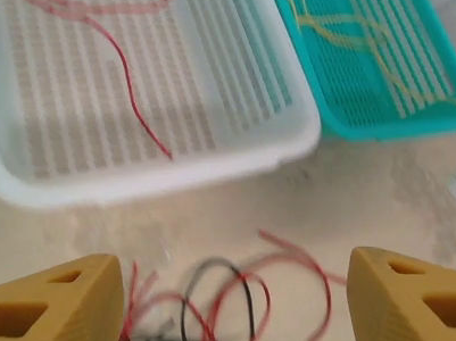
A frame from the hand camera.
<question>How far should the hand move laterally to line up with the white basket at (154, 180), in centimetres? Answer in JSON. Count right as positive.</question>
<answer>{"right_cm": -4.9}</answer>
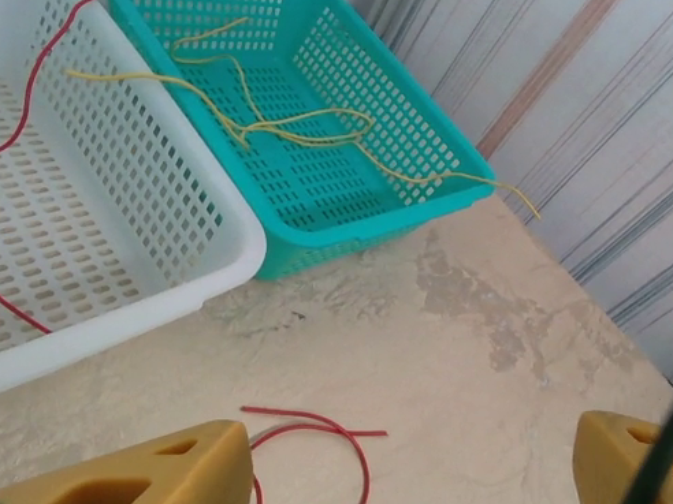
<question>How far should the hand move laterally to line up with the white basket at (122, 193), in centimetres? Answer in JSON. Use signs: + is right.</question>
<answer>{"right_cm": -21.2}</answer>
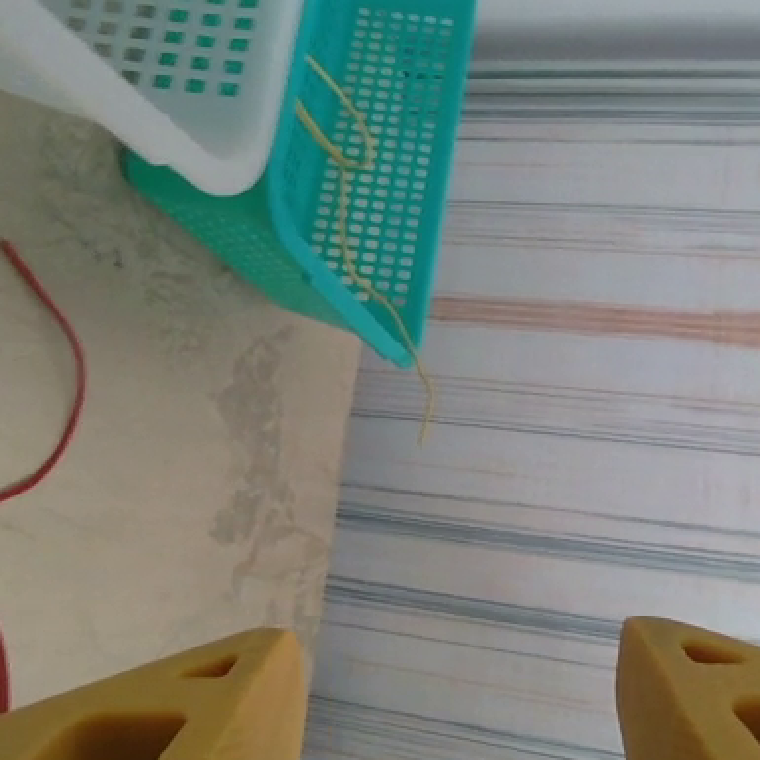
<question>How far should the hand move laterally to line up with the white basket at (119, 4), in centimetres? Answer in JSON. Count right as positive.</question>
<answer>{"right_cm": -14.1}</answer>
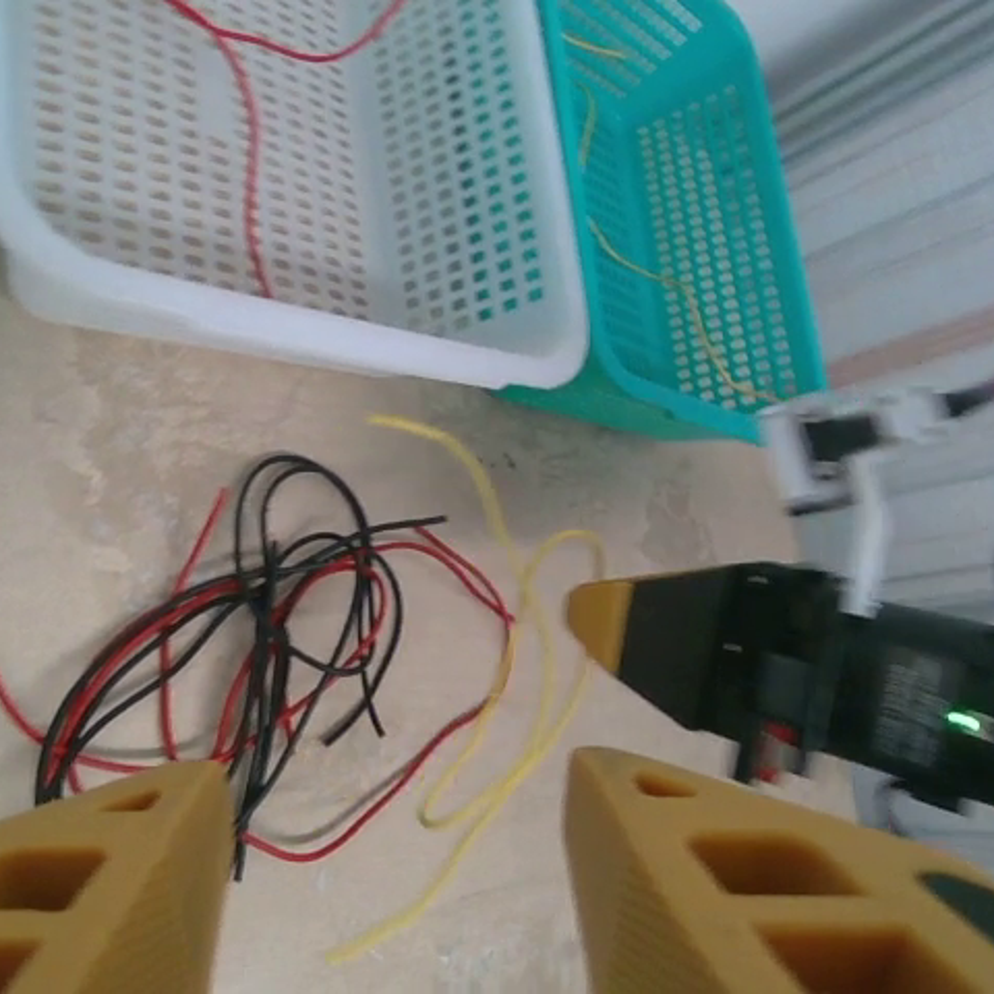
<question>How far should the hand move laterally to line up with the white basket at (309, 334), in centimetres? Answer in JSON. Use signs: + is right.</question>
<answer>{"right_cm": -2.7}</answer>
